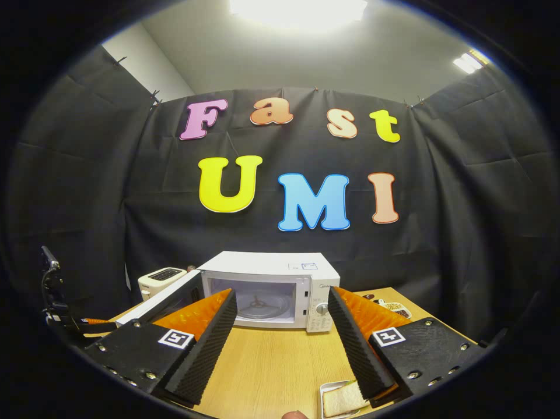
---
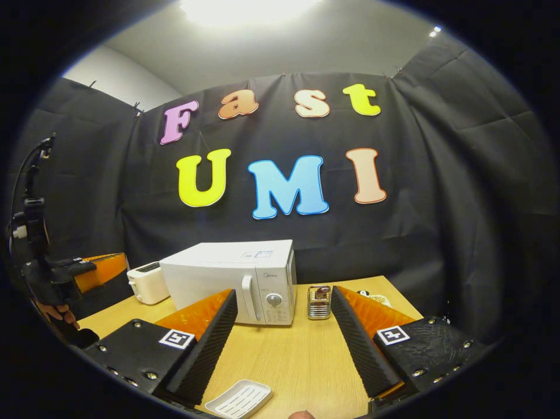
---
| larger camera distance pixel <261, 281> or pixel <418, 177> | pixel <418, 177> |
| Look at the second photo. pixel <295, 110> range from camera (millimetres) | 855 |
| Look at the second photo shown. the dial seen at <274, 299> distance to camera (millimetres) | 435 |
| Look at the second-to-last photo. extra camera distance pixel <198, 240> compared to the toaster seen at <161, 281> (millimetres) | 326 |
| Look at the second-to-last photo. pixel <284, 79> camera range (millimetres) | 1935 |
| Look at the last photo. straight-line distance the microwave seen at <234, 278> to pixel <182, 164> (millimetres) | 780 |
